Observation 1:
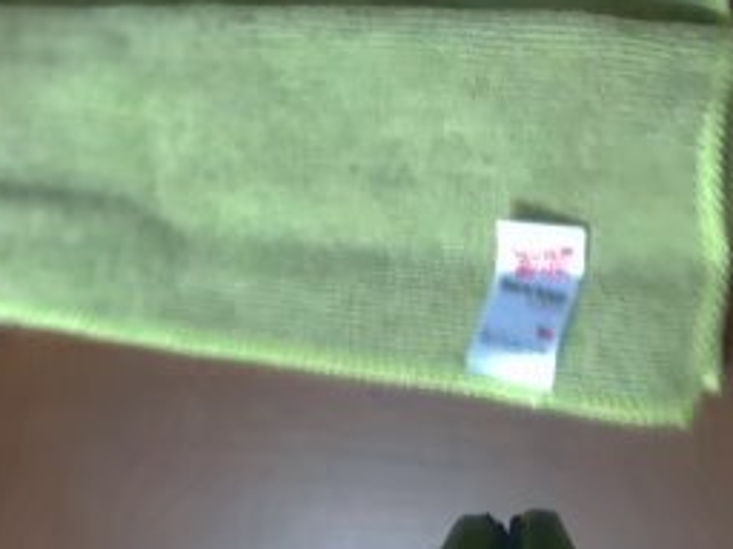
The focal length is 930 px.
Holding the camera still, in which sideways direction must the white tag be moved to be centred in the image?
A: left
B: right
A
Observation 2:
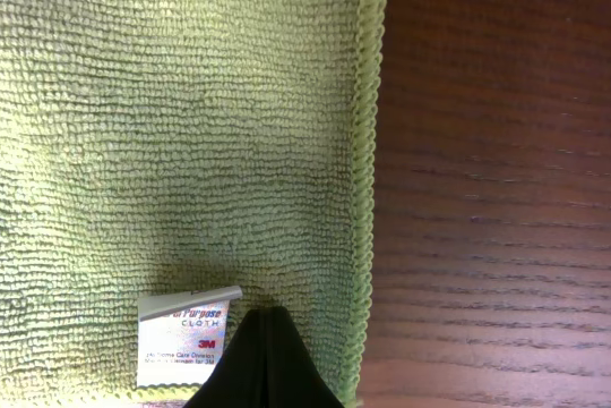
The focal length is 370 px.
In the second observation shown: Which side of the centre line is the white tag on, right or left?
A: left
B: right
A
